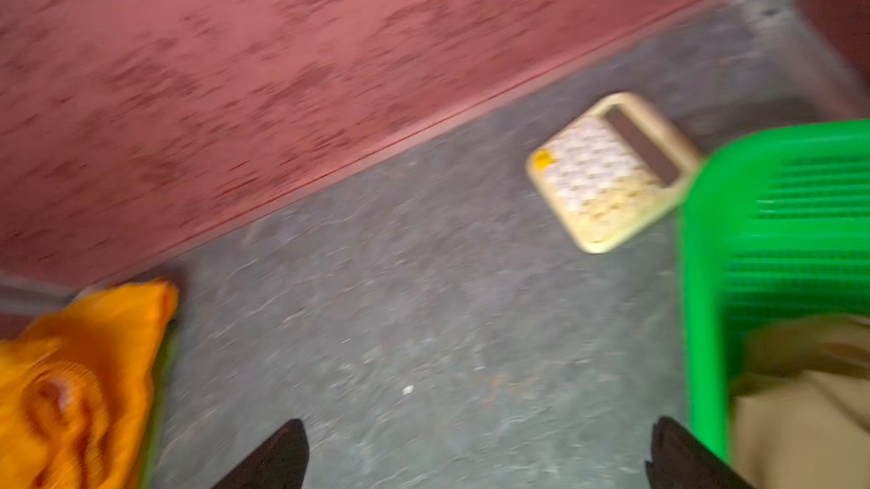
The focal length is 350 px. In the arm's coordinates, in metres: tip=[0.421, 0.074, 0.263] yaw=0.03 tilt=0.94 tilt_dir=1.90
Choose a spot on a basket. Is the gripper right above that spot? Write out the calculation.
Basket: at (833, 217)
Going straight down, the gripper lands at: (576, 417)
Error right in the image ~ 0.211 m
Error up in the image ~ 0.133 m
Image right, in the arm's axes = (cos(yaw), sin(yaw)) = (cos(0.03), sin(0.03)) = (1.000, 0.030)
Image up, in the arm's axes = (-sin(yaw), cos(yaw)) = (-0.030, 1.000)
Move = error right * image right + error up * image up = 0.211 * (1.000, 0.030) + 0.133 * (-0.030, 1.000) = (0.207, 0.139) m
Target = tip + move = (0.421, 0.074) + (0.207, 0.139) = (0.628, 0.213) m
Length of the move = sqrt(0.207**2 + 0.139**2) = 0.249 m
Lined up (within 0.02 m)? 0.249 >= 0.02, so no
